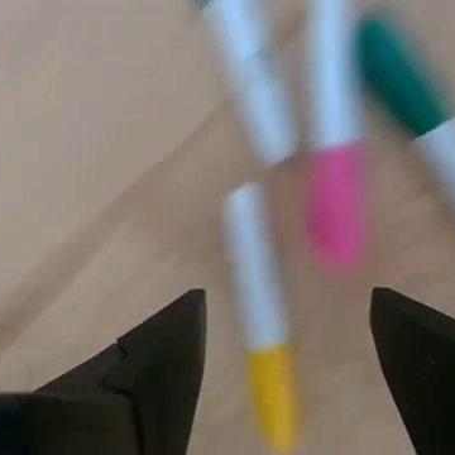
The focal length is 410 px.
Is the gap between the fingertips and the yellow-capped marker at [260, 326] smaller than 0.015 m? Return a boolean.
false

